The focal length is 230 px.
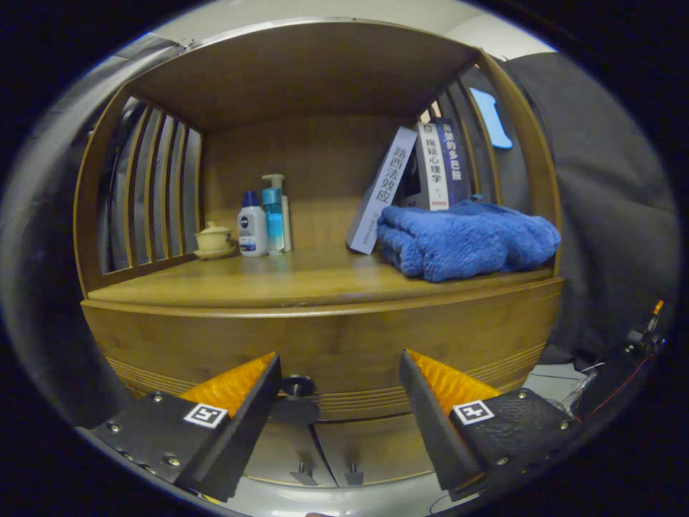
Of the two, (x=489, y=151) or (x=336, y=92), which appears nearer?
(x=489, y=151)

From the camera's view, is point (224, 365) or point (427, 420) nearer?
point (427, 420)

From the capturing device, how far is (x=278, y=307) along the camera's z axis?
0.539 ft

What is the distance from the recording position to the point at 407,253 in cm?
18.3

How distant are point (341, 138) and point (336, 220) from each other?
228mm

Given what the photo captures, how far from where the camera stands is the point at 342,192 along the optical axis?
1.651ft

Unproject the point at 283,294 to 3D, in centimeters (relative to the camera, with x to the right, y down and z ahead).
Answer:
(-4.7, 3.1, 17.5)

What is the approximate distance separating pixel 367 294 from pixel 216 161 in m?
0.55

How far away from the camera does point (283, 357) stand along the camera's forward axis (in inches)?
6.13

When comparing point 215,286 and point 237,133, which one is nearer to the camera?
point 215,286

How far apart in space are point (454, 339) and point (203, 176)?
2.019 feet

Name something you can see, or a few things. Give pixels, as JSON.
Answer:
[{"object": "round screw heads", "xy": [171, 460]}]

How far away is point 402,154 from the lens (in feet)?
1.10

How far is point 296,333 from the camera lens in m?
0.15

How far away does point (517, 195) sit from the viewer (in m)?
0.62

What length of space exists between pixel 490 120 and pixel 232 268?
0.91 m

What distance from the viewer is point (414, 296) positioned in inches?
6.56

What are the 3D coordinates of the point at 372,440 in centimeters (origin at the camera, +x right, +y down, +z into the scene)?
(2.7, 20.0, 15.8)
